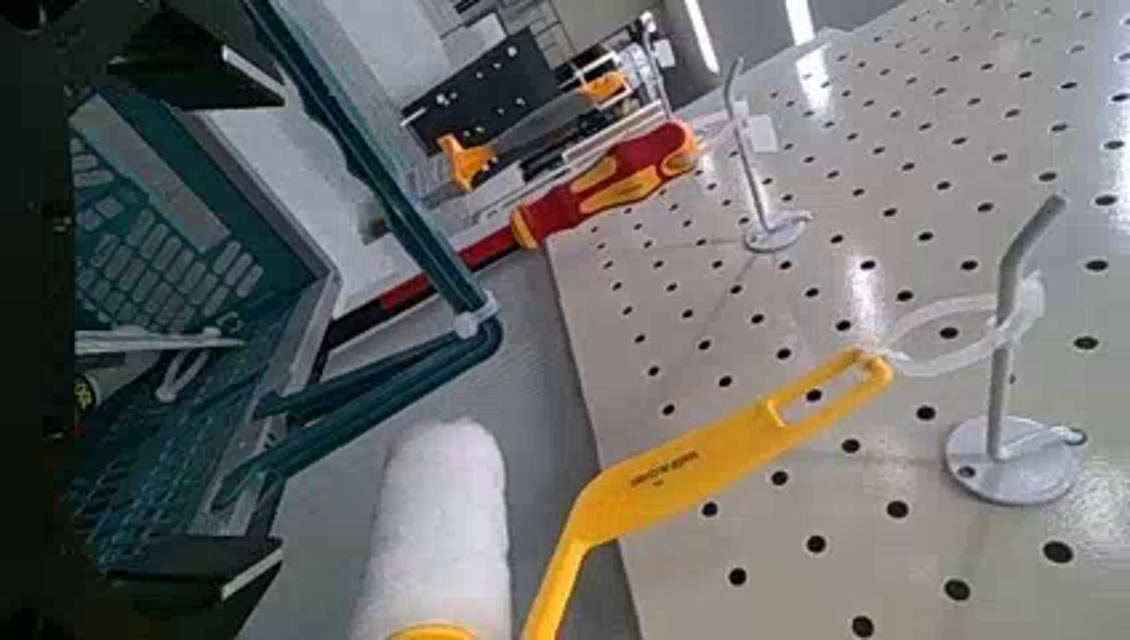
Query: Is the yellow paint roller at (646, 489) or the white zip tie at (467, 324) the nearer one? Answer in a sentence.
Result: Looking at the yellow paint roller at (646, 489) and the white zip tie at (467, 324), the camera sits closer to the yellow paint roller.
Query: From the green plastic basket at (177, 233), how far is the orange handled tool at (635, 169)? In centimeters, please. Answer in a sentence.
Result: The green plastic basket at (177, 233) and the orange handled tool at (635, 169) sit about 25.7 cm from each other.
